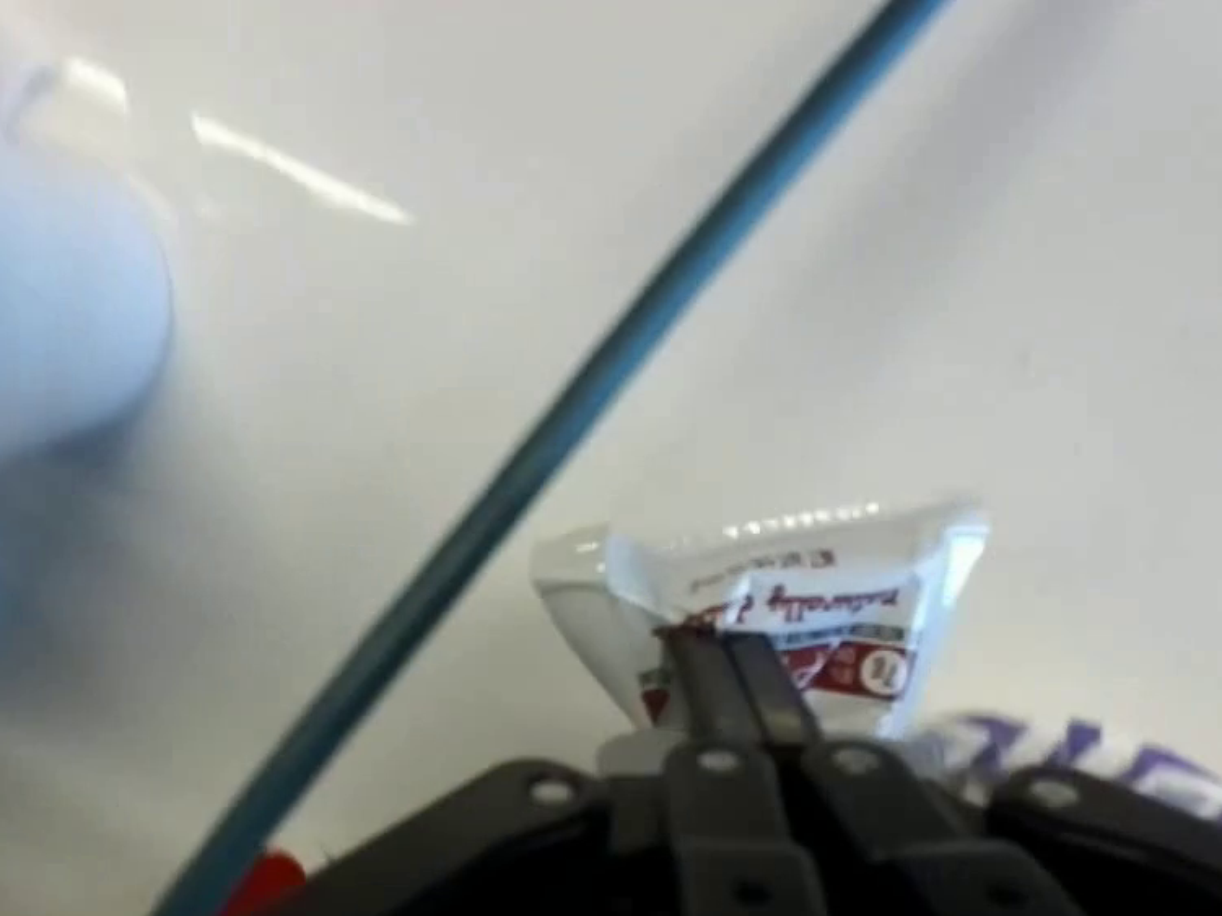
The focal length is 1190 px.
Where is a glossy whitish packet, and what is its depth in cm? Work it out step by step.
Location: (838, 580)
Opposite edges: (558, 626), (947, 618)
Size in pixels = √((947 − 558)² + (626 − 618)²) = 389 px
Real size ≈ 6.0 cm
Depth = focal length × real size ÷ size in pixels = 1190 × 6.0 ÷ 389 = 18.4 cm
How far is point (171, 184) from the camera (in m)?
0.292
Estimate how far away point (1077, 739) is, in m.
0.246
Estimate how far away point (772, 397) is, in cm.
27.5
